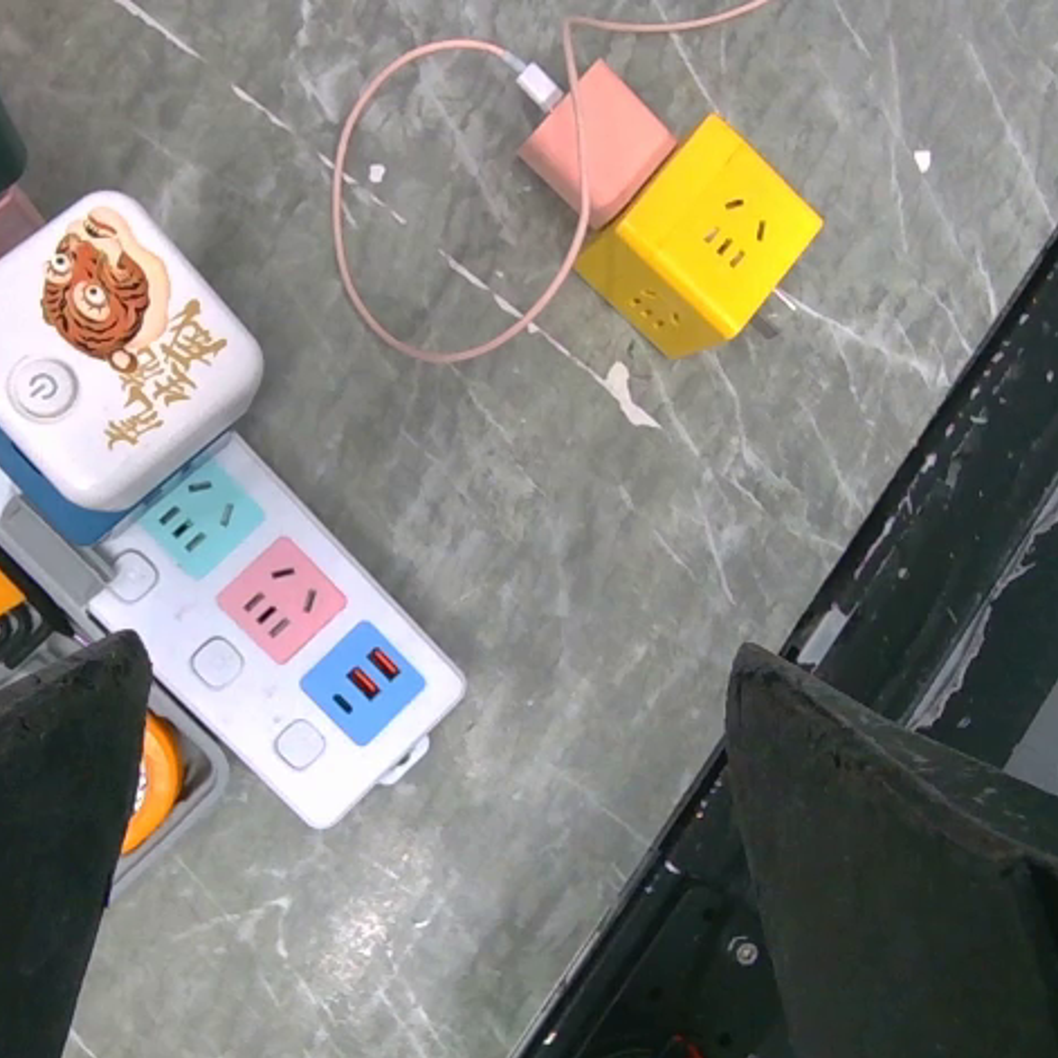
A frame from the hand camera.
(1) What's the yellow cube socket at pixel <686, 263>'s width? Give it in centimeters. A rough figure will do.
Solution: 7 cm
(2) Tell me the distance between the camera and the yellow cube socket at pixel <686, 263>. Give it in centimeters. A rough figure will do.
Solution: 34 cm
